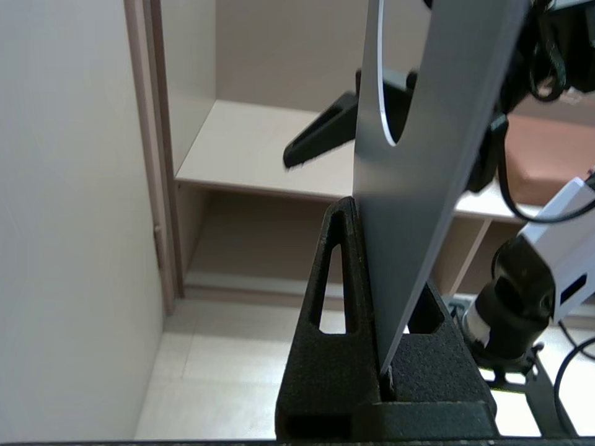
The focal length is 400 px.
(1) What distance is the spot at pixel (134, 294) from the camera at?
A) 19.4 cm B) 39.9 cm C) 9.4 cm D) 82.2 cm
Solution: D
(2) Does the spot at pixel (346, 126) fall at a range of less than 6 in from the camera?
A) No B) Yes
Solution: A
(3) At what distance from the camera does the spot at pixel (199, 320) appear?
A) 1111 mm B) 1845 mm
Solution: A
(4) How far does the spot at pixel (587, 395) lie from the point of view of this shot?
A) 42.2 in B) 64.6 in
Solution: A
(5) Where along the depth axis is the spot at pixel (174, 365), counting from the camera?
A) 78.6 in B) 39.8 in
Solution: B
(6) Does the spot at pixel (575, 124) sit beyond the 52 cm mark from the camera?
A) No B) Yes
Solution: B
